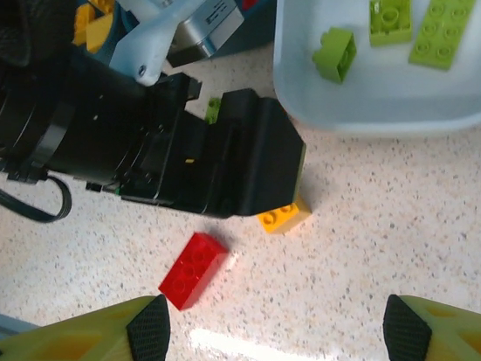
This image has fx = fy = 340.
If this photo were placed immediately to the left of another photo, would the white container at pixel [388, 96] be closer to the join than to this photo's outer edge? Yes
If this image were projected onto a thin translucent screen, which side of the light green lego at pixel [449, 11] would the red lego at pixel [202, 256] seem to be on, right or left, to someone standing beside the projector? Left
If the light green lego at pixel [449, 11] tows the green brick at pixel [334, 59] behind it, which way is the pair heading in the image, left or right? Right
Which way, right or left, should the view swing so the shot moves off the red lego at pixel [202, 256] and onto the green brick at pixel [334, 59]? Right
